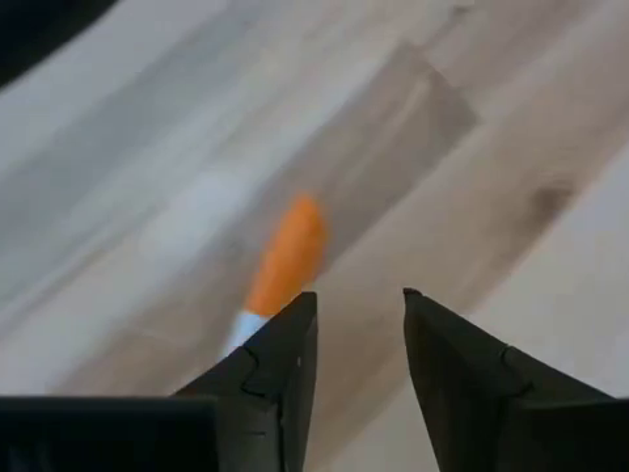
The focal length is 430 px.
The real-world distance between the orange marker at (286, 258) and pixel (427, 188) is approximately 0.054 m.
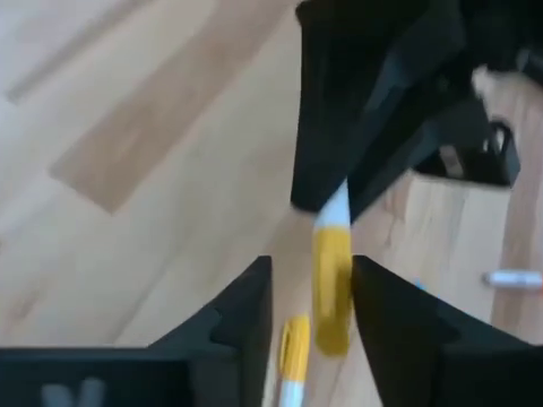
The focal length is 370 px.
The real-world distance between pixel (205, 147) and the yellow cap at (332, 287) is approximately 0.172 m.
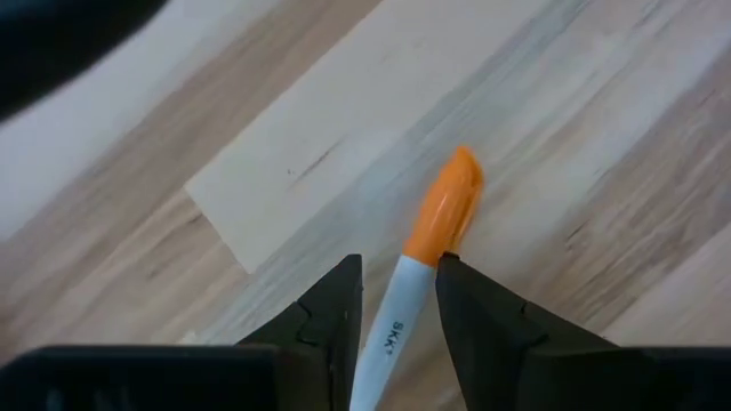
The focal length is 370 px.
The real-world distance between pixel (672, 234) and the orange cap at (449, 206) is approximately 0.068 m.
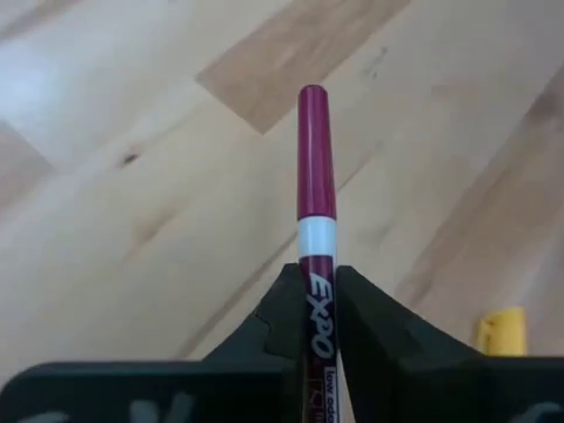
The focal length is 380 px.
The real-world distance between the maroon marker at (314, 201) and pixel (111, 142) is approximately 0.110 m.
